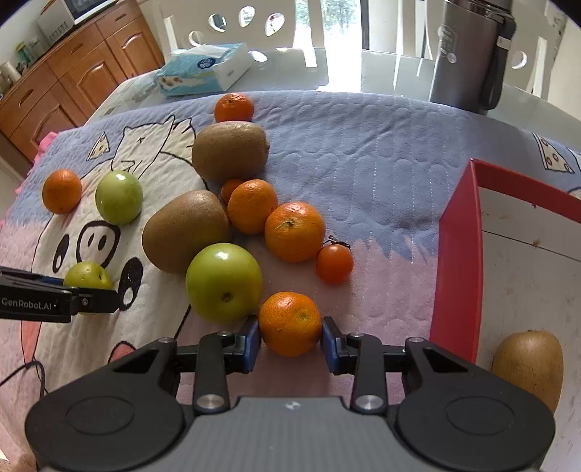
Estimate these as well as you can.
> If detections are sorted by top-left-origin y in ascending order, which comes first, the green apple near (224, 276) or the tall grey steel flask?
the tall grey steel flask
> Is this statement false or true: the green apple is not to the left of the tall grey steel flask?
false
> For the slowest grab of the tall grey steel flask, should the gripper parked at the left or right edge of the picture be used?
left
